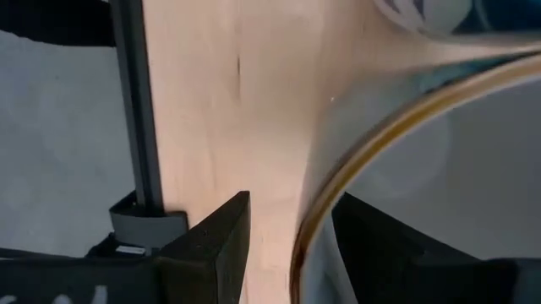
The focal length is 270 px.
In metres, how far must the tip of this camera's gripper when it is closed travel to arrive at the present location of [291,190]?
0.07

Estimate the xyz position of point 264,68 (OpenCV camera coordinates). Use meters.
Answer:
(-0.002, -0.047, 0.152)

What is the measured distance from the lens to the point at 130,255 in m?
0.20

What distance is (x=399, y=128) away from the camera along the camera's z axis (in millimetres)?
151

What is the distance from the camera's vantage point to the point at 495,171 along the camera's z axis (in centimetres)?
15.5

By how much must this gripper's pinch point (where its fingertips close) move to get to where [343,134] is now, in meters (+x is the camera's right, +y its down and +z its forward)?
(0.033, -0.030, 0.049)

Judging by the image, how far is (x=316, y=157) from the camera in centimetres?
16.5

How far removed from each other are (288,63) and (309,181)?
0.07 metres

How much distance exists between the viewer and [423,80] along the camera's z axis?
5.68 inches

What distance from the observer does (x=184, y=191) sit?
183 millimetres

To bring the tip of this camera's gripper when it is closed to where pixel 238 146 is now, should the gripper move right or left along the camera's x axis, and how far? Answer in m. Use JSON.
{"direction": "left", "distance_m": 0.029}

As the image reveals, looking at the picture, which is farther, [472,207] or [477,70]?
[472,207]

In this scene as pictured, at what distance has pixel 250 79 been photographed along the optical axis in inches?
6.10

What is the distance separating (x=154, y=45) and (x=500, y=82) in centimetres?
18.7

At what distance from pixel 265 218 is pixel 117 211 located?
103mm

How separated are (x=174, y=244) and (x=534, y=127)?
0.19 metres

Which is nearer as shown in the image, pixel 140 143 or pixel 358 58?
pixel 358 58

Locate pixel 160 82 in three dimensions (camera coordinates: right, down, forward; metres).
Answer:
(-0.064, -0.042, 0.162)

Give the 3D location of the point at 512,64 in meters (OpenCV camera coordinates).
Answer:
(0.123, -0.045, 0.136)

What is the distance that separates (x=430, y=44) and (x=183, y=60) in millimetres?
133

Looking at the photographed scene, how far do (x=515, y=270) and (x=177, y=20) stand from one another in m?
0.17

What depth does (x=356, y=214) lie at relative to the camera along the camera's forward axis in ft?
0.27

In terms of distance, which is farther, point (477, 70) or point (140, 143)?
point (140, 143)

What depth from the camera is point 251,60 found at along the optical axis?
152 mm

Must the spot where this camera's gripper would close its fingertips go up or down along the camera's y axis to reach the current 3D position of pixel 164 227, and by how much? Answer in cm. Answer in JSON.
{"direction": "down", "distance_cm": 3.2}
